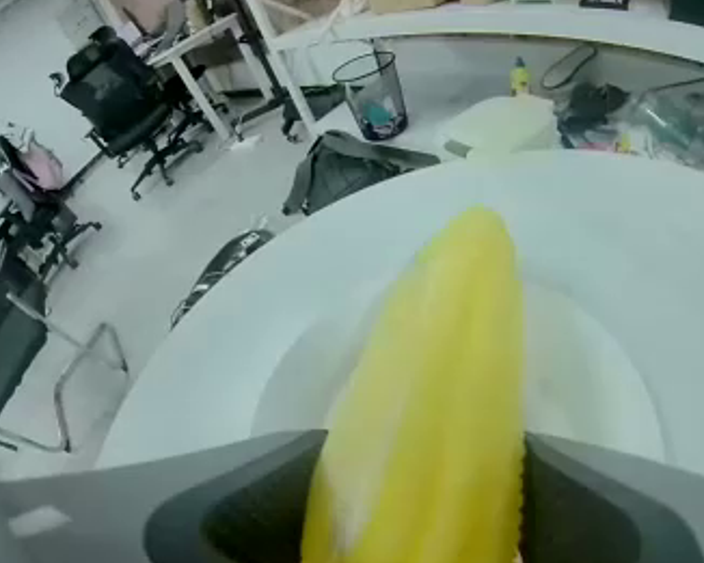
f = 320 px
(1) Need to know the nearer one: the spot at [210, 130] or the spot at [346, 184].
Solution: The spot at [346, 184]
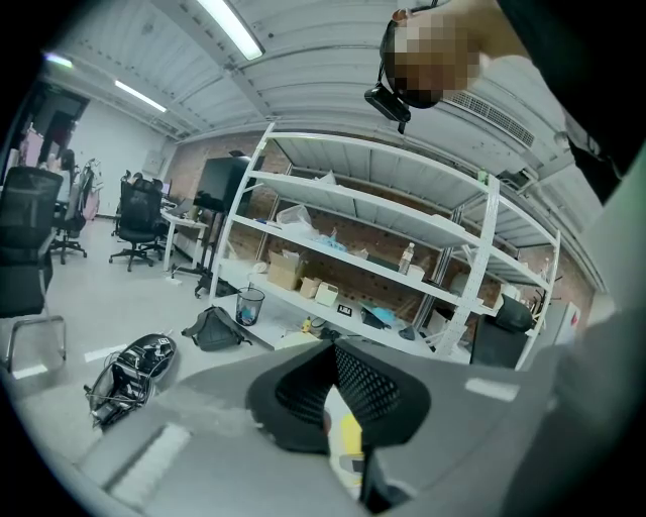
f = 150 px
(2) Need to know the nearer one: the spot at [306, 177] or the spot at [293, 193].
Solution: The spot at [293, 193]
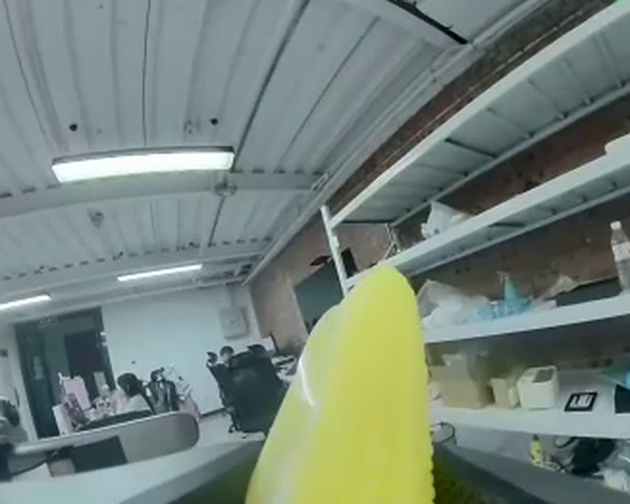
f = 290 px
(3) Need to know the nearer one: the spot at [351, 160] or the spot at [99, 276].
Solution: The spot at [351, 160]
